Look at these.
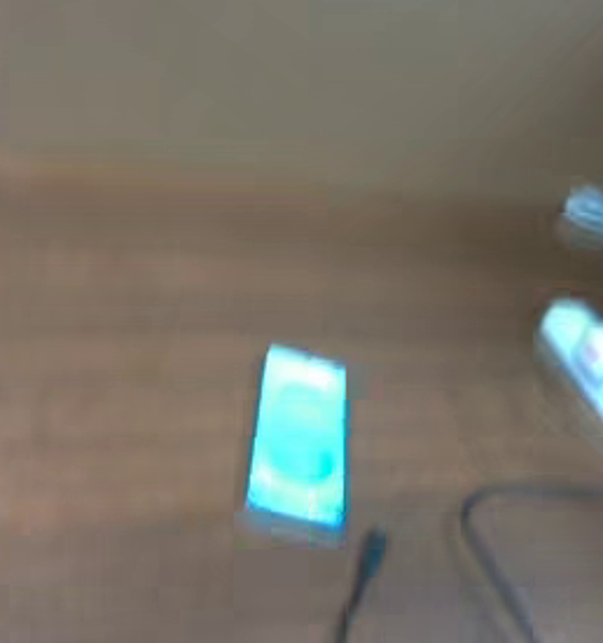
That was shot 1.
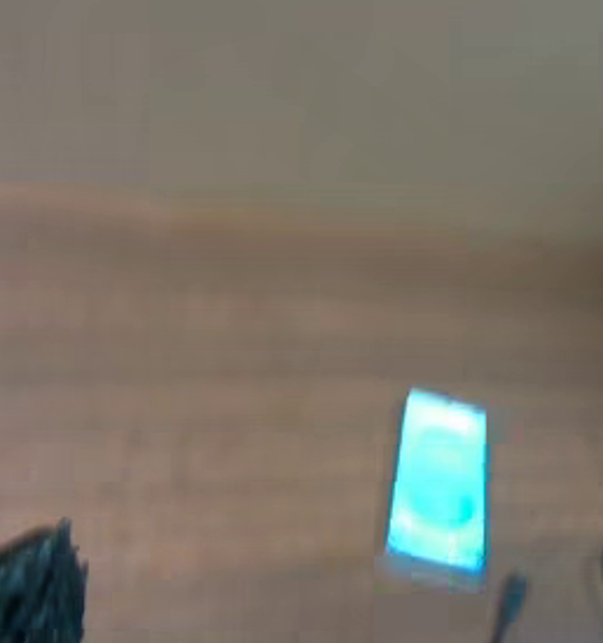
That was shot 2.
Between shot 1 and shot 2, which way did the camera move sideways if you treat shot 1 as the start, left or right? left
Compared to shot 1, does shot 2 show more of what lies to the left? yes
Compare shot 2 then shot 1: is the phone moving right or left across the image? left
